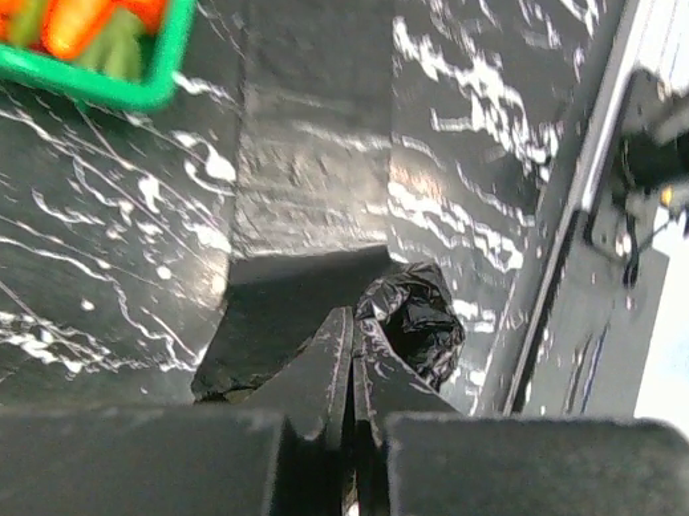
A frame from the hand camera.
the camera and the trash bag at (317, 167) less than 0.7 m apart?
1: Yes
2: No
1
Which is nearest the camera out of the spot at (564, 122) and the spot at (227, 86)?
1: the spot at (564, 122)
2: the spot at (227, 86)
2
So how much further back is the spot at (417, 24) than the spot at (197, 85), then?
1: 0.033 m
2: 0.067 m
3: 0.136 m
2
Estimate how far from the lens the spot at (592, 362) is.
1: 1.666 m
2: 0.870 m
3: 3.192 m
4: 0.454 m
4
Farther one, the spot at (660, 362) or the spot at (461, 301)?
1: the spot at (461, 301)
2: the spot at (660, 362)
2
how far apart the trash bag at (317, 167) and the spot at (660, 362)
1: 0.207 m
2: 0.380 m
2
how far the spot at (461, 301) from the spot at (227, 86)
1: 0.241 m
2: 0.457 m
1
